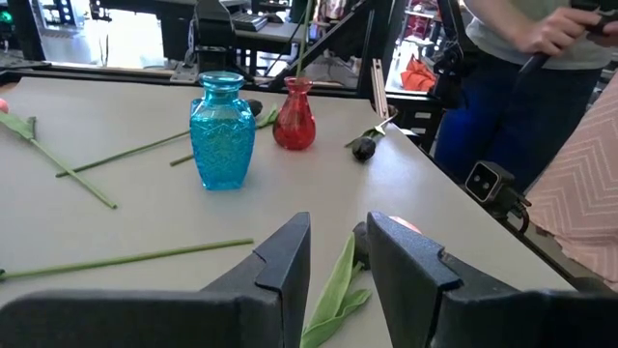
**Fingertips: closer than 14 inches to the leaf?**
Yes

